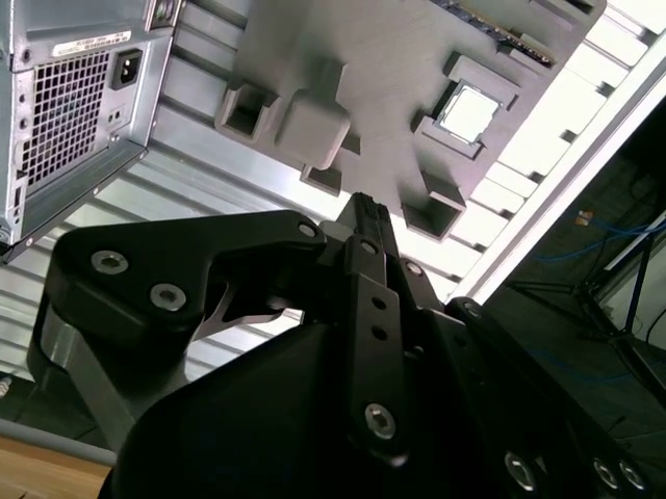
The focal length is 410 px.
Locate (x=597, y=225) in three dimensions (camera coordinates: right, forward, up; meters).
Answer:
(0.857, 1.317, 0.071)

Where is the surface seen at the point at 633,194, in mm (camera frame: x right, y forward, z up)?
(929, 1257, 161)

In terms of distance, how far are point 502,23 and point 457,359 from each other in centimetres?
28.4

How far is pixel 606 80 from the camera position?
307 mm

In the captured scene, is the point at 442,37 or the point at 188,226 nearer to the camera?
the point at 188,226

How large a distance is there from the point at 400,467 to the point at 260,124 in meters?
0.264

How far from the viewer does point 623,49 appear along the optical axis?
29.6 centimetres

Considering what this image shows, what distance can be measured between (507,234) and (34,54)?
0.361 metres

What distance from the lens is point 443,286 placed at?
415 mm

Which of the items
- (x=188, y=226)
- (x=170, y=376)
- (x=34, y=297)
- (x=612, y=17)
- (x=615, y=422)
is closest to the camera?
(x=170, y=376)

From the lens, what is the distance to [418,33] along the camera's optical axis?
11.43 inches

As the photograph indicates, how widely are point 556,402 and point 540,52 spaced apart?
256 mm

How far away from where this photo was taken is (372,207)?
16.2 cm

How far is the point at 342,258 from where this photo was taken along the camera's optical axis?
0.119m

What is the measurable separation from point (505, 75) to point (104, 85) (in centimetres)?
27.8

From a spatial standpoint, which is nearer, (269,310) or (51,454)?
(269,310)

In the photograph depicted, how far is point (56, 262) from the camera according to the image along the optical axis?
73 millimetres

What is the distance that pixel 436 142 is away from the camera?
31.9 centimetres

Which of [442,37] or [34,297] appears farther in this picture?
[34,297]

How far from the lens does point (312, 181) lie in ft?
1.025

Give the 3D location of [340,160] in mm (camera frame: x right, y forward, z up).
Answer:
(7, 342, 72)

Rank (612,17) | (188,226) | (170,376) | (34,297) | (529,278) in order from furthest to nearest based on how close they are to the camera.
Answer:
(529,278) > (34,297) > (612,17) > (188,226) > (170,376)
